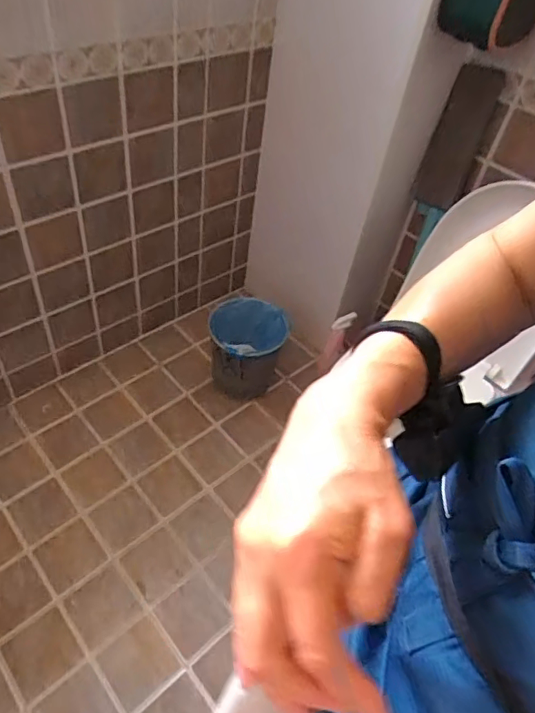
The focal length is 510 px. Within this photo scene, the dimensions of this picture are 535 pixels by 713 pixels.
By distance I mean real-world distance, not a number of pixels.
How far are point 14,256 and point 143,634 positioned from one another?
90.0 centimetres

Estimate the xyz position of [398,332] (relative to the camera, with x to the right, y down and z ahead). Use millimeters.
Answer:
(81, -15, 320)

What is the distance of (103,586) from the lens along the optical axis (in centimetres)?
116.2

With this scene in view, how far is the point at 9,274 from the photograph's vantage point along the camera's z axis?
1197 mm

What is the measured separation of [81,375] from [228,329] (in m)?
0.49

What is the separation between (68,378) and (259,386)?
0.58m

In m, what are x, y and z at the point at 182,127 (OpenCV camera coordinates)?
(-0.221, -0.591, 1.306)

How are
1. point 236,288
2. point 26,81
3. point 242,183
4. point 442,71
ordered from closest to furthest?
point 26,81 → point 442,71 → point 242,183 → point 236,288

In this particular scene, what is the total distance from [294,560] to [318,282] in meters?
1.86

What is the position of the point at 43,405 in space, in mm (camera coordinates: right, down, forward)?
(-662, 145, 1490)

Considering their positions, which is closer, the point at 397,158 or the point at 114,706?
the point at 114,706

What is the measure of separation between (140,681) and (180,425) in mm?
618

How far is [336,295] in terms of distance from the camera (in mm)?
2107

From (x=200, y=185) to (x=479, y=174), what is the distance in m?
0.75

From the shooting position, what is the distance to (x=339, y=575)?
0.22m

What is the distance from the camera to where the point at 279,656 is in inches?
8.94

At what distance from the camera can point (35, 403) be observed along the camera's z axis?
4.849 feet

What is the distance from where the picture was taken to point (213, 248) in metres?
1.64

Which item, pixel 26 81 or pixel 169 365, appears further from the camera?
pixel 169 365

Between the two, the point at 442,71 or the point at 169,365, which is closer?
the point at 442,71

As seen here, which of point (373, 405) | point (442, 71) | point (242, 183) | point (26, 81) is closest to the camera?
point (373, 405)

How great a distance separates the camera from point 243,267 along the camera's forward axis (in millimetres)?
1791

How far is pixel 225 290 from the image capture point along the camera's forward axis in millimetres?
1814
